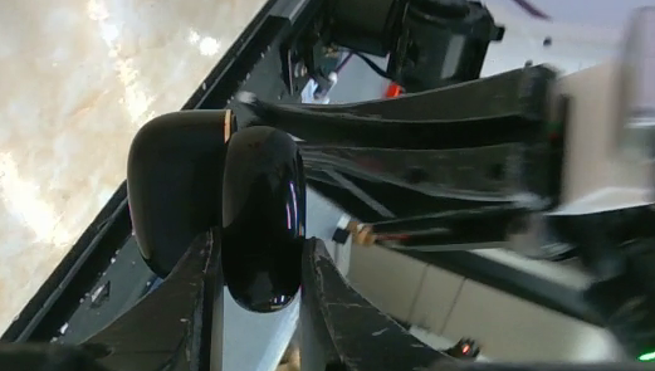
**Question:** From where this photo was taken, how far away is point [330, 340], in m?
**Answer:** 0.083 m

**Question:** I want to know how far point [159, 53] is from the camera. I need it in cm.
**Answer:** 29.9 cm

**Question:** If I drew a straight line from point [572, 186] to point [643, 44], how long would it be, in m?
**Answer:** 0.059 m

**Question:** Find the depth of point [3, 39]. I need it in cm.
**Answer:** 19.7 cm

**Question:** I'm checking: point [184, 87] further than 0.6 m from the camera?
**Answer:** no

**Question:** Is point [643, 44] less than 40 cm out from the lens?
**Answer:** yes

